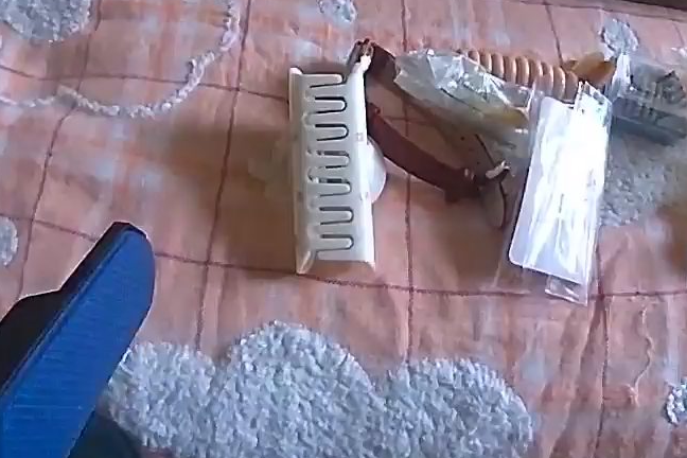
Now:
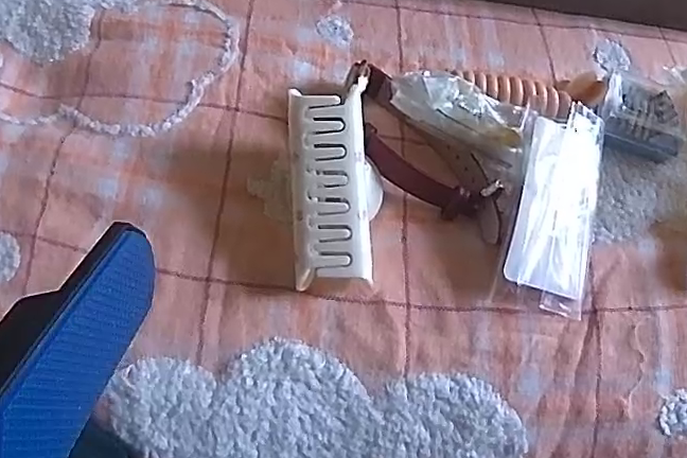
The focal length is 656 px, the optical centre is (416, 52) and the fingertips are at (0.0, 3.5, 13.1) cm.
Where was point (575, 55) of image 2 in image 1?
[582, 35]
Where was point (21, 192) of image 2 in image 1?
[19, 175]
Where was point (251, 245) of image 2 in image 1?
[251, 227]
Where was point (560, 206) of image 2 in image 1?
[566, 188]
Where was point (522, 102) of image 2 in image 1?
[528, 82]
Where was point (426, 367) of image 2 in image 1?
[429, 352]
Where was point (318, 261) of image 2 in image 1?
[319, 243]
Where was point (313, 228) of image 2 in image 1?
[314, 210]
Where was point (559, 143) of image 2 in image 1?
[565, 125]
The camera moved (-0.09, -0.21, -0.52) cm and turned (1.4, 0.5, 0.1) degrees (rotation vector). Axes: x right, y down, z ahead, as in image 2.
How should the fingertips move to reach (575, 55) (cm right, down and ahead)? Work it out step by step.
Match in image 1: (582, 35)
Lens distortion: small
With the camera's turn undone = (582, 35) rotated by (-1.4, -0.5, -0.1) degrees = (576, 51)
Shift in y = 51 - 55 = -4 px, too small to triangulate
Estimated depth ≈ 33.5 cm
Right of the camera ≈ 8.3 cm
Down from the camera ≈ 0.1 cm
Offset = (right, down, depth) - fingertips = (8.3, 0.1, 33.5) - (0.0, 3.5, 13.1) = (8.3, -3.4, 20.4) cm
Would the fingertips close on that exact spot? no
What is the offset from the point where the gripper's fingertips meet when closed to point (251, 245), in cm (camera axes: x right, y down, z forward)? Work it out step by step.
Match in image 1: (251, 227)
Lens distortion: small
With the camera's turn undone = (251, 227) rotated by (-1.4, -0.5, -0.1) degrees = (244, 245)
Shift in x = 244 - 251 = -7 px, too small to triangulate
Estimated depth ≈ 24.2 cm
Right of the camera ≈ -6.4 cm
Down from the camera ≈ 7.5 cm
Offset = (right, down, depth) - fingertips = (-6.4, 7.5, 24.2) - (0.0, 3.5, 13.1) = (-6.4, 4.0, 11.1) cm
Would the fingertips close on that exact spot? no
